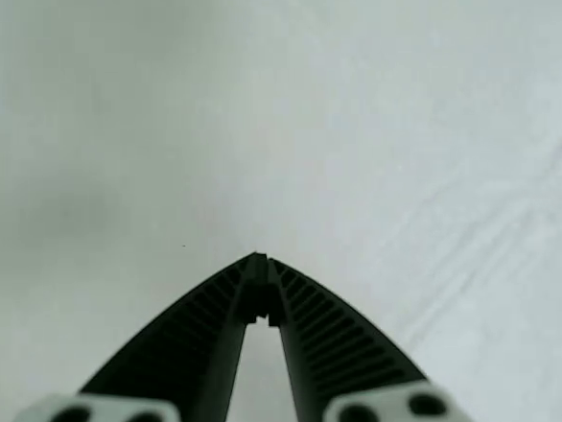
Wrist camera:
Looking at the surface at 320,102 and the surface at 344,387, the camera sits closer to the surface at 344,387.
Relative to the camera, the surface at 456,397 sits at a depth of two hundred thirty-two millimetres.
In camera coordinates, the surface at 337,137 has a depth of two hundred eleven millimetres.
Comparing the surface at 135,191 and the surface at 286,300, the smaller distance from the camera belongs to the surface at 286,300.
